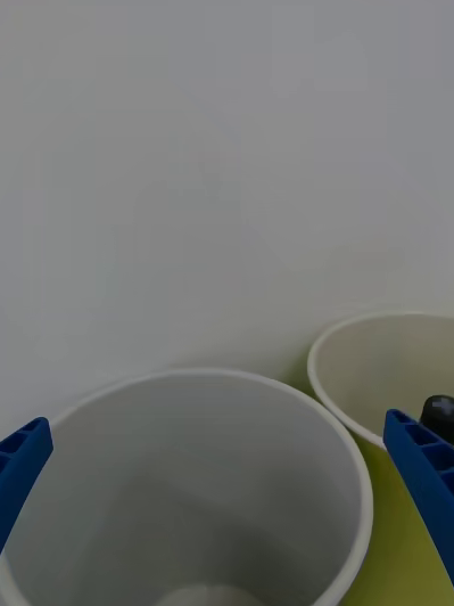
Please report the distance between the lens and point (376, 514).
0.318 m
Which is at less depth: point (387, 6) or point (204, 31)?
point (204, 31)
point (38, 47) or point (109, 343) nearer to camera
point (38, 47)
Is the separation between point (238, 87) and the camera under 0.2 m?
no
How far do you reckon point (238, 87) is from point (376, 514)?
0.324 m
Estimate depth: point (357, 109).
0.374 m
